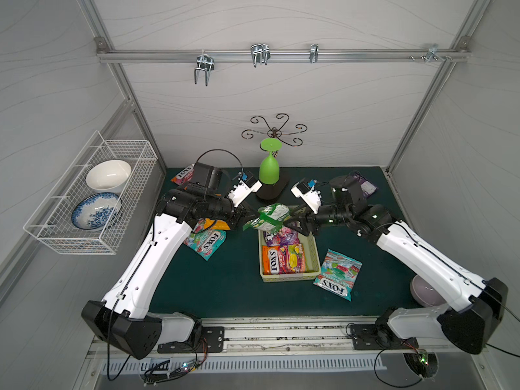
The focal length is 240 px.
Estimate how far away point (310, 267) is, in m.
0.91
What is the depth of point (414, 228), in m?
1.09
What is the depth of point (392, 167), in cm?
126.0
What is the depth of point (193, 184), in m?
0.54
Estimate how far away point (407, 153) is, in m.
1.17
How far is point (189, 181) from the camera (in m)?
0.54
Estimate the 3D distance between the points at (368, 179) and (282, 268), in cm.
63.8
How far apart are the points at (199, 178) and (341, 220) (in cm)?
36.0
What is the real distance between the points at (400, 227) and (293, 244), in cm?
50.5
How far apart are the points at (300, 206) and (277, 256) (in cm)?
29.5
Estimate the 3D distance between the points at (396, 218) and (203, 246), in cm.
70.1
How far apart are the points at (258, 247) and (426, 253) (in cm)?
53.9
